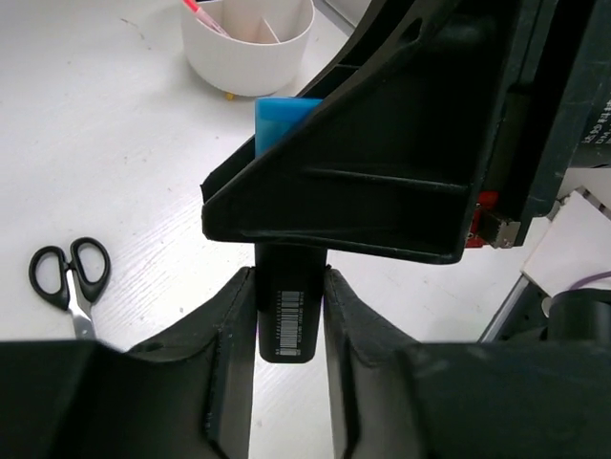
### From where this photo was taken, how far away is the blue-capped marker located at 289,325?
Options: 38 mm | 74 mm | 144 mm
144 mm

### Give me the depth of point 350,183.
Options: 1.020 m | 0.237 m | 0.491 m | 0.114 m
0.114 m

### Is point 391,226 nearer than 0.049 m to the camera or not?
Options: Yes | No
No

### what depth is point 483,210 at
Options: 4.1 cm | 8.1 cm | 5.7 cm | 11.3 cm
11.3 cm

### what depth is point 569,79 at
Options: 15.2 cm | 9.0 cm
9.0 cm

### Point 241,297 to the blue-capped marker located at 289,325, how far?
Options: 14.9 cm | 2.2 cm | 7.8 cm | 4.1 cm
4.1 cm

